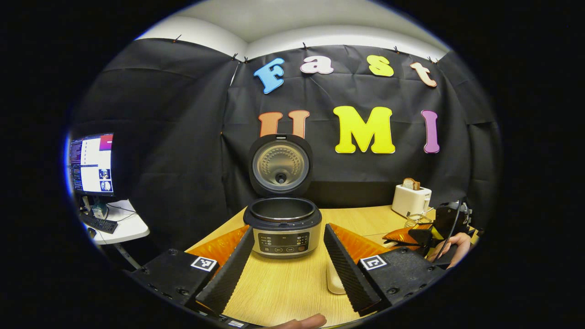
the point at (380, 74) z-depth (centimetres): 56.5
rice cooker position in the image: (282, 226)
